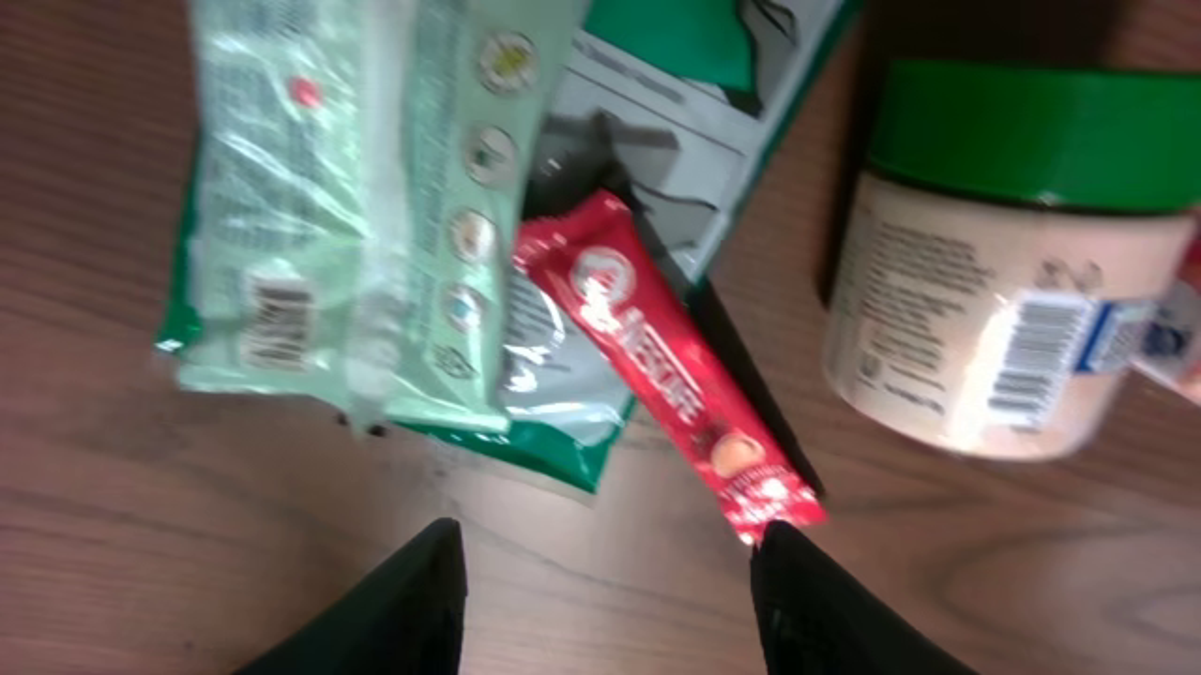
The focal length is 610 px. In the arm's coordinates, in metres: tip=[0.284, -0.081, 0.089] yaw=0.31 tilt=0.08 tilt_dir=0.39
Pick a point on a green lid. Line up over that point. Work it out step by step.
Green lid: at (1070, 139)
Where the gripper would land: (579, 335)
Offset right in the image ≈ 0.092 m
Offset up in the image ≈ 0.057 m
Image right, in the arm's axes = (cos(yaw), sin(yaw)) = (cos(0.31), sin(0.31)) = (0.952, 0.305)
Image up, in the arm's axes = (-sin(yaw), cos(yaw)) = (-0.305, 0.952)
Move = offset right × image right + offset up × image up = 0.092 × (0.952, 0.305) + 0.057 × (-0.305, 0.952) = (0.070, 0.082) m
New position = tip + move = (0.284, -0.081) + (0.070, 0.082) = (0.354, 0.001) m
Distance to move = √(0.070² + 0.082²) = 0.108 m
Lined up before the move (within 0.02 m)? 0.108 ≥ 0.02, so no
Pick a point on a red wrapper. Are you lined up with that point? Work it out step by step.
Red wrapper: at (582, 255)
Where the gripper would land: (579, 335)
Offset right in the image ≈ 0.001 m
Offset up in the image ≈ 0.024 m
Image right, in the arm's axes = (cos(yaw), sin(yaw)) = (cos(0.31), sin(0.31)) = (0.952, 0.305)
Image up, in the arm's axes = (-sin(yaw), cos(yaw)) = (-0.305, 0.952)
Move = offset right × image right + offset up × image up = 0.001 × (0.952, 0.305) + 0.024 × (-0.305, 0.952) = (-0.006, 0.023) m
New position = tip + move = (0.284, -0.081) + (-0.006, 0.023) = (0.278, -0.058) m
Distance to move = √((-0.006)² + 0.023²) = 0.024 m
Lined up (within 0.02 m)? 0.024 ≥ 0.02, so no
